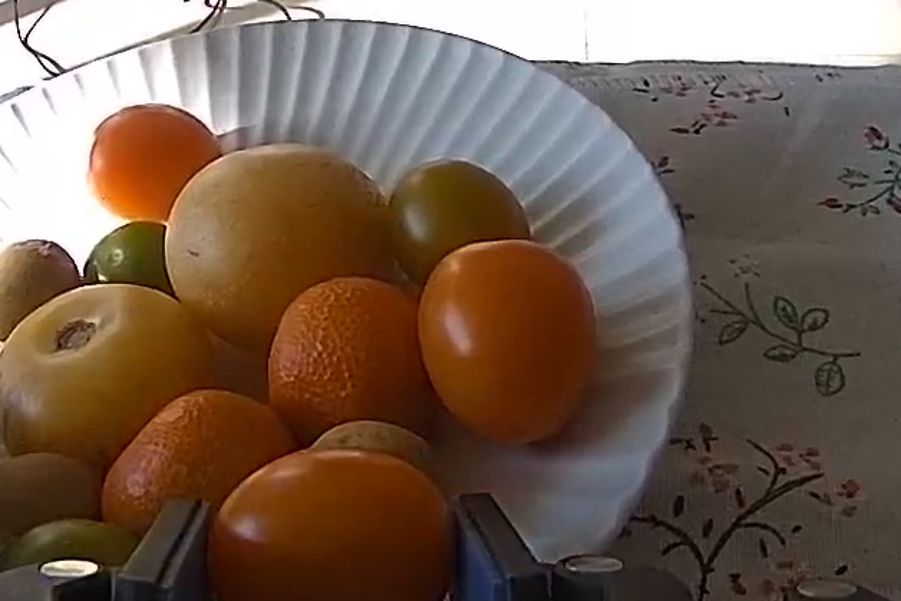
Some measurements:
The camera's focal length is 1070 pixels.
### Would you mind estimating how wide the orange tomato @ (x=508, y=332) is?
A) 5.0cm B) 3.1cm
B

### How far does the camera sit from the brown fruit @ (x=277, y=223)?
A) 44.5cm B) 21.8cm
B

